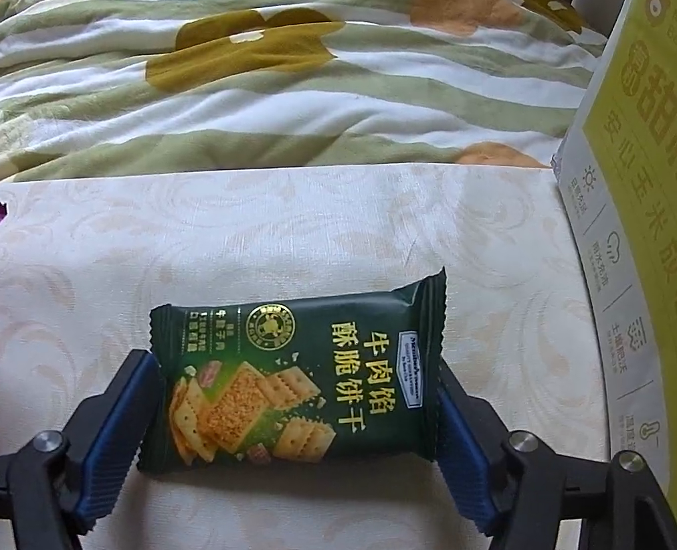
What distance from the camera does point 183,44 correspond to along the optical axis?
0.481 metres

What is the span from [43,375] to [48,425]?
1.7 cm

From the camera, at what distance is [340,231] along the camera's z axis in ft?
0.456

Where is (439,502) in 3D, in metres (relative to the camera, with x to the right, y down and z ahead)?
(0.030, 0.064, 0.101)

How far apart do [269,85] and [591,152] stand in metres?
0.366

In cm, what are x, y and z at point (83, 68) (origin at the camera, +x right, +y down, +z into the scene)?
(-35.2, -29.2, 44.3)

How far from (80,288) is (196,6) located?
589 millimetres

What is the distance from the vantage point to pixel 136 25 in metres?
0.480

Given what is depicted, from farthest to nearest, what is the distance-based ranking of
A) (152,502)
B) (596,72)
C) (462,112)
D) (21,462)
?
(462,112) > (596,72) > (152,502) > (21,462)

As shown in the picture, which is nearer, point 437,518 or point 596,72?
point 437,518

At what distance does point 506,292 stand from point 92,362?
137mm

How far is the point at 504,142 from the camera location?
436 millimetres

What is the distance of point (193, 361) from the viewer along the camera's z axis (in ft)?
0.330

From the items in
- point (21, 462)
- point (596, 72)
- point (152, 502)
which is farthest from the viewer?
point (596, 72)

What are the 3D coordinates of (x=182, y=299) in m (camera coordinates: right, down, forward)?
(-0.048, 0.008, 0.120)

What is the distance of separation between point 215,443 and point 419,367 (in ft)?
0.178

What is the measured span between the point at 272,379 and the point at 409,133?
0.374 m

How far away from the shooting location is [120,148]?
0.363 m

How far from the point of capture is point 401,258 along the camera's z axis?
13.6 cm

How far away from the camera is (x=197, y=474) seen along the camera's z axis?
0.097 metres

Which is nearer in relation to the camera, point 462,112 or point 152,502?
point 152,502

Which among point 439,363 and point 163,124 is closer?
point 439,363

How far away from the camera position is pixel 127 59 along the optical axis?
0.457 meters
